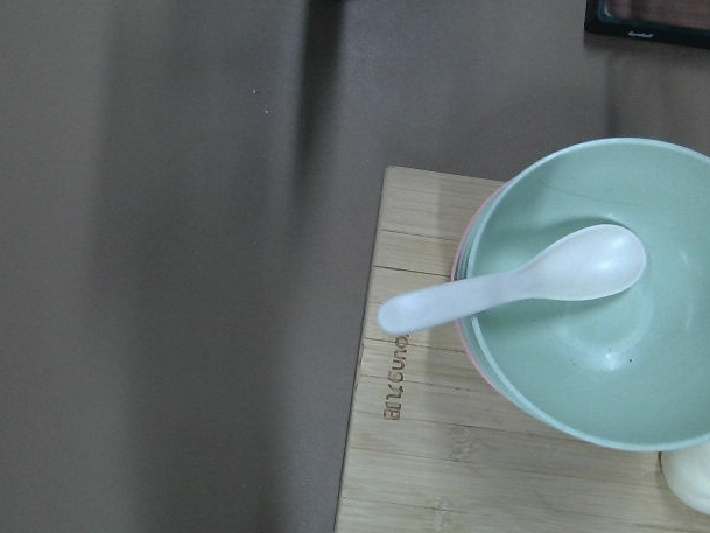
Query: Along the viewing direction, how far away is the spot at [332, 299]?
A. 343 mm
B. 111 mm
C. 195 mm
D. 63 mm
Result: A
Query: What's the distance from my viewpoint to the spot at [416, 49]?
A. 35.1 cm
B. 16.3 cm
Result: A
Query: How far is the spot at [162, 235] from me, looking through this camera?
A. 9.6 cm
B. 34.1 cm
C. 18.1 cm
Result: B
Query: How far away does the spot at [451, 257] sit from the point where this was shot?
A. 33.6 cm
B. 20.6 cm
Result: A
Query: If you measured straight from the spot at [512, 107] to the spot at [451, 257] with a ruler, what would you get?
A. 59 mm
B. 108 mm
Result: B
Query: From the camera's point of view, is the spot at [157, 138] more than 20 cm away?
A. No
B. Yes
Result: B
